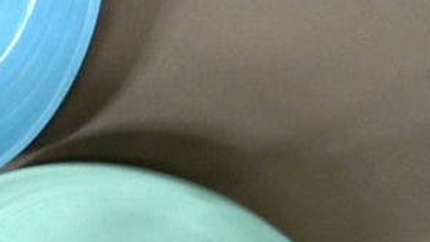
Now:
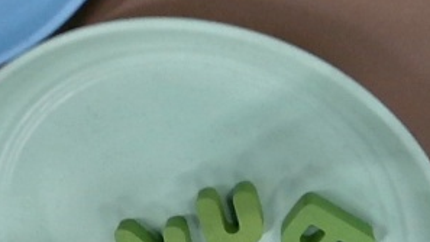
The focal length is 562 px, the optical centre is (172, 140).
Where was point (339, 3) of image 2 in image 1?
[277, 146]
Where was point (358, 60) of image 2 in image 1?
[295, 198]
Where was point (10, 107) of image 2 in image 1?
out of view
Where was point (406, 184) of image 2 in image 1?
out of view
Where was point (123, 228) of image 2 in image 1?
out of view
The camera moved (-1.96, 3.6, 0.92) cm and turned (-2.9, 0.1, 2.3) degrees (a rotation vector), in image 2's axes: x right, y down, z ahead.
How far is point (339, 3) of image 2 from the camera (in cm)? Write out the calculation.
Match in image 1: (277, 146)
Lens distortion: small
With the camera's turn undone = (277, 146) rotated by (2.9, -0.1, -2.3) degrees = (276, 113)
Shift in y = 113 - 3 = 110 px
Pixels from centre = 113 - 140 = -27 px
Depth = (focal length · move down - pixels from centre · move ahead) / shift = (562 · 3.6 - (-27) · 0.92) / 110 = (2023.2 - (-24.84)) / 110 = 2048.04 / 110 = 18.6 cm
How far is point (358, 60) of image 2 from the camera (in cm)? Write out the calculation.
Match in image 1: (295, 198)
Lens distortion: small
With the camera's turn undone = (295, 198) rotated by (2.9, -0.1, -2.3) degrees = (295, 164)
Shift in y = 164 - 60 = 104 px
Pixels from centre = 164 - 140 = 24 px
Depth = (focal length · move down - pixels from centre · move ahead) / shift = (562 · 3.6 - 24 · 0.92) / 104 = (2023.2 - 22.08) / 104 = 2001.12 / 104 = 19.2 cm
